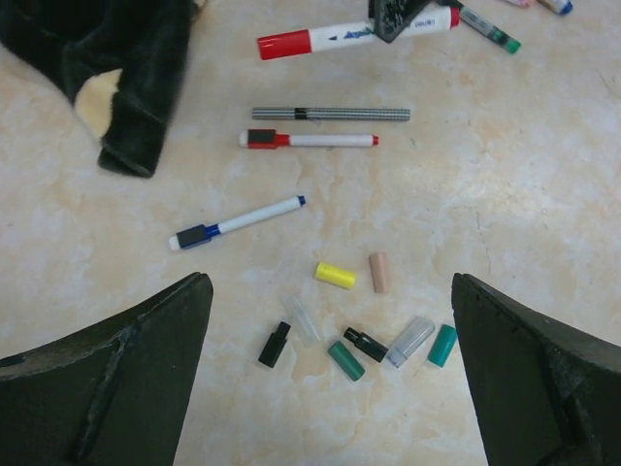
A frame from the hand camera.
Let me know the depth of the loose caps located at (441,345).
About 30.7 cm.

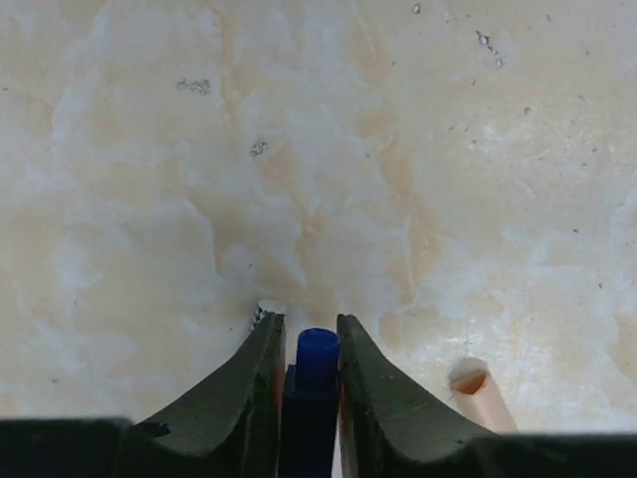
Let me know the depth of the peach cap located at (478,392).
About 16.0 cm.

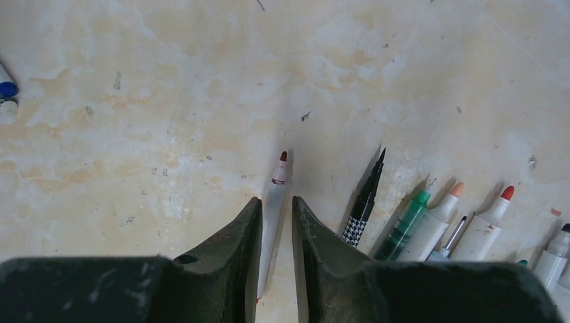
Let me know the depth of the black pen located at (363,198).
About 14.9 cm.

